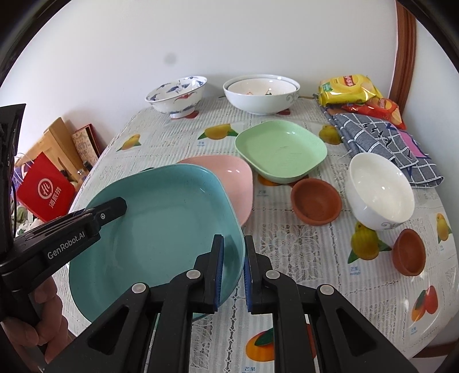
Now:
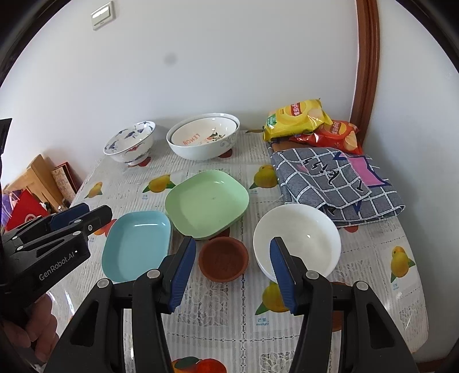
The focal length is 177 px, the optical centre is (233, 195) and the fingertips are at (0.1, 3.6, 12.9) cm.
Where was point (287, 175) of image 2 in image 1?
[355, 132]
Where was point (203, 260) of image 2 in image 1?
[295, 199]
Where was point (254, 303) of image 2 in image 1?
[346, 251]
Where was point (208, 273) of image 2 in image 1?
[302, 213]
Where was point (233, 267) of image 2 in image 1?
[327, 209]
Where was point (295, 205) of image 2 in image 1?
[373, 154]
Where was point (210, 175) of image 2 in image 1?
[278, 125]
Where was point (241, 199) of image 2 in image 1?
[317, 149]
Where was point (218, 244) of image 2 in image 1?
[309, 185]
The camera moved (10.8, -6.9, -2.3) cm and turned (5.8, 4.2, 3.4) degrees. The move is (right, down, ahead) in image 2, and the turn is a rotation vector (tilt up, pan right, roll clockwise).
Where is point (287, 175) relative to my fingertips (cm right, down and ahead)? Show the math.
Same point in image 1: (355, 132)
Lens distortion: too large to triangulate
Estimated depth ~ 31.5 cm
Right of the camera ~ 10.1 cm
Down from the camera ~ -3.8 cm
From the fingertips = (right, down, depth) - fingertips = (10.1, -3.8, 31.5) - (0.1, 3.6, 12.9) = (10.0, -7.4, 18.6) cm
If I closed now, would that point be between the fingertips? no
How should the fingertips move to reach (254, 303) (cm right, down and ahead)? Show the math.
Same point in image 1: (346, 251)
Lens distortion: too large to triangulate
Estimated depth ~ 21.7 cm
Right of the camera ~ 3.0 cm
Down from the camera ~ 15.3 cm
From the fingertips = (right, down, depth) - fingertips = (3.0, 15.3, 21.7) - (0.1, 3.6, 12.9) = (2.9, 11.7, 8.8) cm
If I closed now, would that point be between the fingertips? no
